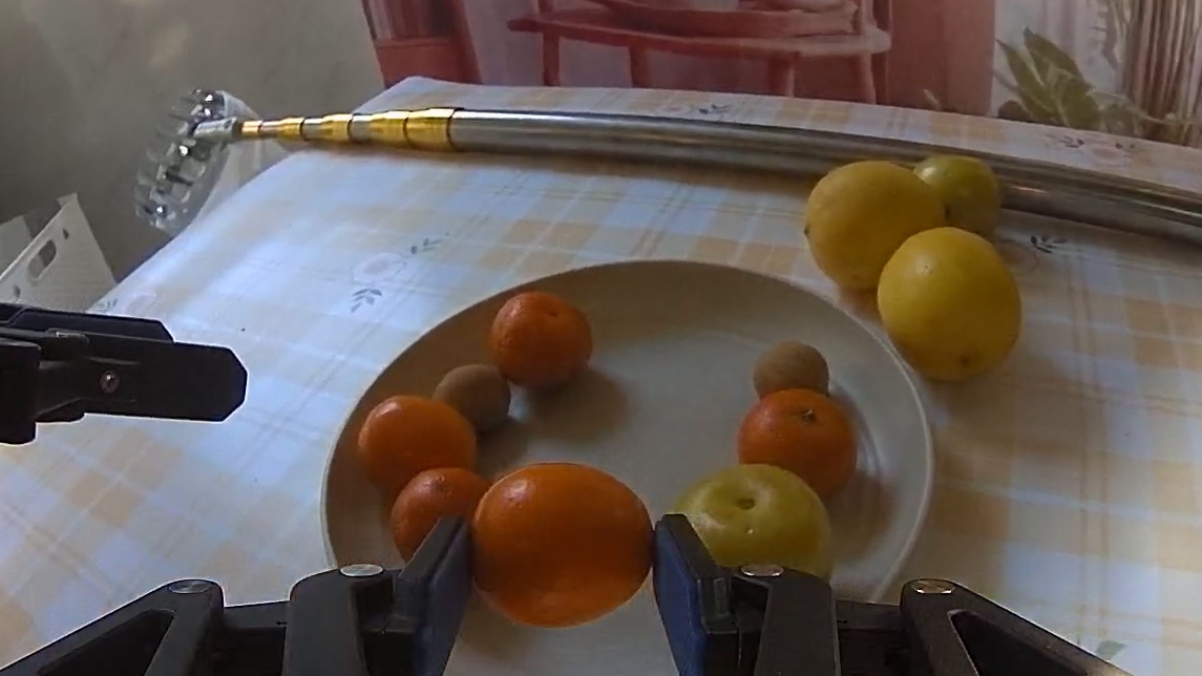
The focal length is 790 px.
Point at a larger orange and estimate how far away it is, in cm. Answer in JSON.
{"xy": [408, 436], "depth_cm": 25.1}
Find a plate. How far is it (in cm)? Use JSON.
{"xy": [659, 403], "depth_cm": 28.5}
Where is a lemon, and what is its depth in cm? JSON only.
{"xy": [951, 308], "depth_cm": 24.6}
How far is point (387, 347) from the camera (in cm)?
35.4
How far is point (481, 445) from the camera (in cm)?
28.7
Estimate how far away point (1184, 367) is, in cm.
24.7
